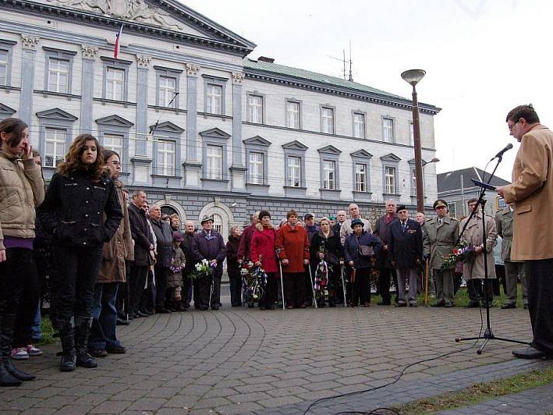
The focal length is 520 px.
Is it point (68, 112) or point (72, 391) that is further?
point (68, 112)

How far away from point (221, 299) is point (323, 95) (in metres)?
30.2

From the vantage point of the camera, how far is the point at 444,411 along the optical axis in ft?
10.6

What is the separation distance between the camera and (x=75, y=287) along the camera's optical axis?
4916 millimetres

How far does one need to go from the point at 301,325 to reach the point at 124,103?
2872 cm

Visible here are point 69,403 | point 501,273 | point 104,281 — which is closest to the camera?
point 69,403

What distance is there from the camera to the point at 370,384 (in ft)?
13.1

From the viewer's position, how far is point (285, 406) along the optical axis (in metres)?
3.48

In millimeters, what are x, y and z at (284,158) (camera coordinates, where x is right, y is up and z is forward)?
(603, 3752, 39871)

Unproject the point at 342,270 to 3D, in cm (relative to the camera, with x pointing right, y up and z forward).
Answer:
(151, -145, 1193)

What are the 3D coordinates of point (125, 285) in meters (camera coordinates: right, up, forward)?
(-2.37, -1.22, 8.18)

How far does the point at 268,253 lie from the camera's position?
38.0 feet

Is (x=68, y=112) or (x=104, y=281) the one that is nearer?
(x=104, y=281)

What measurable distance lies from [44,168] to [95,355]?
27.9m

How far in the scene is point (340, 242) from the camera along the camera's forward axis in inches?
477

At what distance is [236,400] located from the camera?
364 cm

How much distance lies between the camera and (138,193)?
9385 mm

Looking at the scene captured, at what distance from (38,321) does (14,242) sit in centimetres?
233

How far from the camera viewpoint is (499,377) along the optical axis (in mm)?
4038

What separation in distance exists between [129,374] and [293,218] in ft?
24.6

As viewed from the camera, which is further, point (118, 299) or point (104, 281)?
point (118, 299)

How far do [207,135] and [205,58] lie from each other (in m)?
5.51

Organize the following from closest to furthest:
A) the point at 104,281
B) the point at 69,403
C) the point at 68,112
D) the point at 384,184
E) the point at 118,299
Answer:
the point at 69,403
the point at 104,281
the point at 118,299
the point at 68,112
the point at 384,184
